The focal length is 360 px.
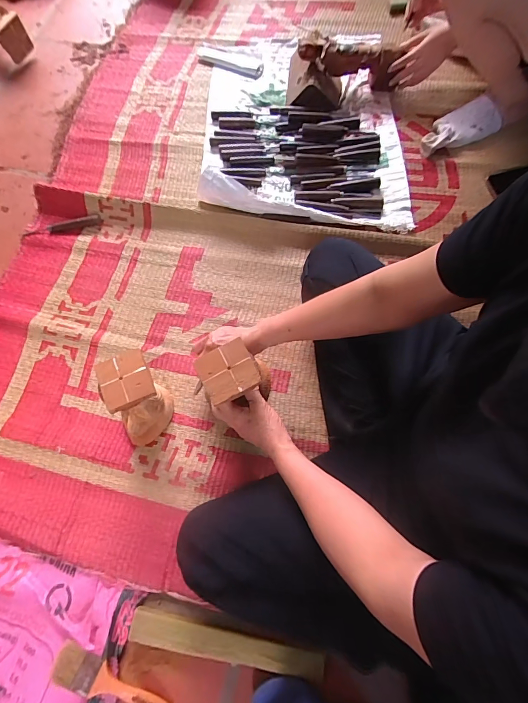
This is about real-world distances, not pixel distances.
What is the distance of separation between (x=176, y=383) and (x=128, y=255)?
1.053 feet

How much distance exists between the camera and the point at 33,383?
696 millimetres

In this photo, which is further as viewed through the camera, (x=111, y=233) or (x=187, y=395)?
(x=111, y=233)

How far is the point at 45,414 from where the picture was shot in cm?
66.6

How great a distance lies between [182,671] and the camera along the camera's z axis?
513 mm

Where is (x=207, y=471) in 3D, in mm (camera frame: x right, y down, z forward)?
(-97, 206, 610)

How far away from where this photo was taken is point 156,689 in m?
0.509

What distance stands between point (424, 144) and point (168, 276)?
2.105 feet

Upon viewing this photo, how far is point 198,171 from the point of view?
85.0 cm

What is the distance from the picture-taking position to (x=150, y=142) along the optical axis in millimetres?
883

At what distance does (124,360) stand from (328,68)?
2.703 feet

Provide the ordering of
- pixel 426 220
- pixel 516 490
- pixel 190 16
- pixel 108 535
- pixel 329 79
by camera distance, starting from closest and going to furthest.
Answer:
pixel 516 490
pixel 108 535
pixel 426 220
pixel 329 79
pixel 190 16

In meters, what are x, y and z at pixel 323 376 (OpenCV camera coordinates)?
(0.103, 0.043, 0.611)

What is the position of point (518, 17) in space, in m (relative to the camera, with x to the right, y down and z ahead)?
(0.409, -0.536, 0.570)

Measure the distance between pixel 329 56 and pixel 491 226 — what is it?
0.788 m

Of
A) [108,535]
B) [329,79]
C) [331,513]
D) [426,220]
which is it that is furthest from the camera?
[329,79]

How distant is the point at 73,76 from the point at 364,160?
843 mm

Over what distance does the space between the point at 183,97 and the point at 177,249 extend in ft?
1.560

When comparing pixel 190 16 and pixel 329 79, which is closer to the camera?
pixel 329 79

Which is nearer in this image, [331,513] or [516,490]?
[516,490]

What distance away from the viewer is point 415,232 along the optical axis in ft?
2.445

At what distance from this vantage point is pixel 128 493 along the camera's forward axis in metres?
0.605

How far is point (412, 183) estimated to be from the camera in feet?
2.579
